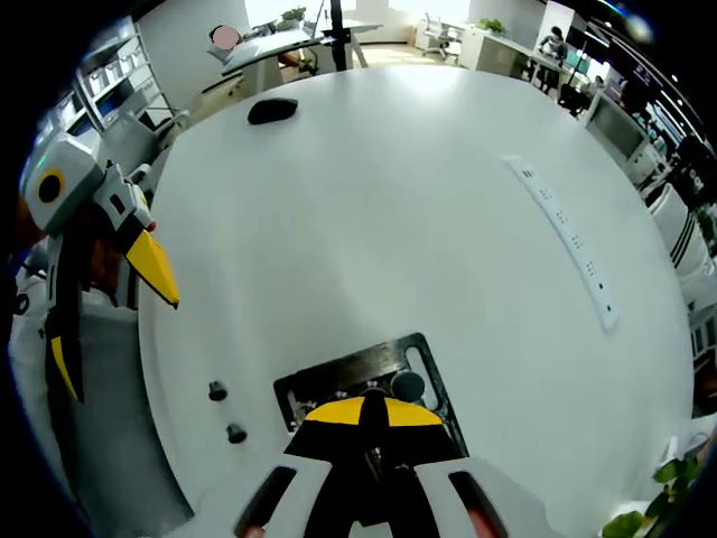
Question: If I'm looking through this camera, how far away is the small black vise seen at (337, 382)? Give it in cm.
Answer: 14.7 cm.

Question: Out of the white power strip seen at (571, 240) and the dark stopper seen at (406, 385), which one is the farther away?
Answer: The white power strip.

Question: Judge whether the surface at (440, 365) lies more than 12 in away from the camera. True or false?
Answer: False.

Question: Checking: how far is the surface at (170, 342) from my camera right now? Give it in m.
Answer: 0.195 m.

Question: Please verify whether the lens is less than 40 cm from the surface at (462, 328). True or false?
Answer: True.

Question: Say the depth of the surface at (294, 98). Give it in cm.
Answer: 35.3 cm.

